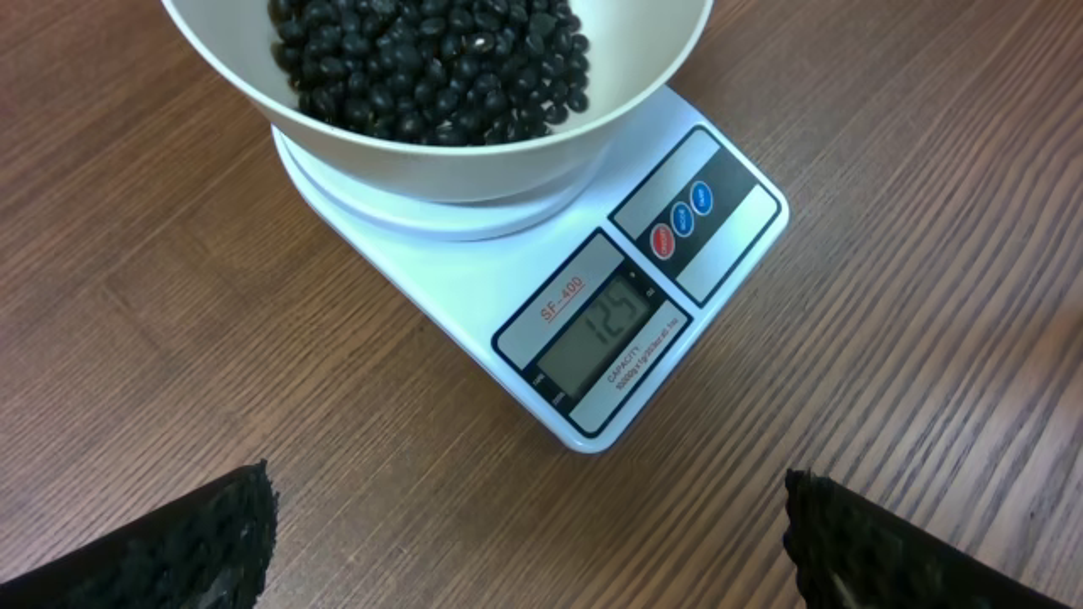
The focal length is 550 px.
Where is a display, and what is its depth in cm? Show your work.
Pixel: (606, 323)
Endpoints: (557, 381), (636, 292)
Apparent size = sqrt((636 - 557)**2 + (381 - 292)**2) = 119 px
True size ~ 4.9 cm
Distance = focal length * true size / apparent size = 550 * 4.9 / 119 = 22.6 cm
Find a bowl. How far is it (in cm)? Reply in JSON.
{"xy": [645, 32], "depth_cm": 20.3}
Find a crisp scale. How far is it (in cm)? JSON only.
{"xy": [577, 276], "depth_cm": 22.3}
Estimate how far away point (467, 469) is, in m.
0.220
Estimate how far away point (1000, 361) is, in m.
0.266
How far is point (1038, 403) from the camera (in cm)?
26.2
